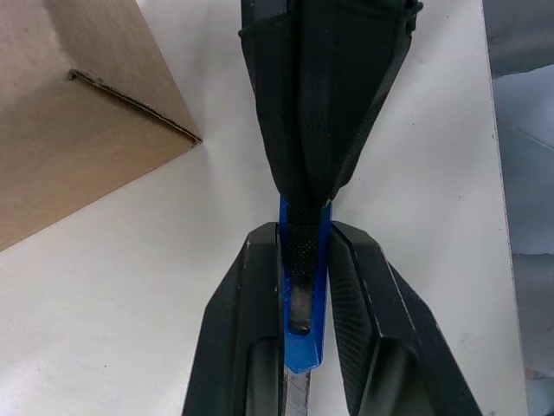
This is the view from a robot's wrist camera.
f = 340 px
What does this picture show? It shows a close view of black gripper jaws around a slim blue object above a white table, with a cardboard box nearby.
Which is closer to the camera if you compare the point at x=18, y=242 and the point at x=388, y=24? the point at x=388, y=24
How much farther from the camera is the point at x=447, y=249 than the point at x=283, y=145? 3.5 centimetres
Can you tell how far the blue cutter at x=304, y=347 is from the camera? 9.9 centimetres
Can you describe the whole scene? A black gripper is over a white tabletop, with a narrow blue object between its two jaws. A brown cardboard box sits at the upper left, and a dark, tapered black item hangs down from the top of the view. Beyond the right edge of the table, the background is grey and blurry.
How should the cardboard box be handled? Hold it gently by its sides so the cardboard doesn't bend or crush.
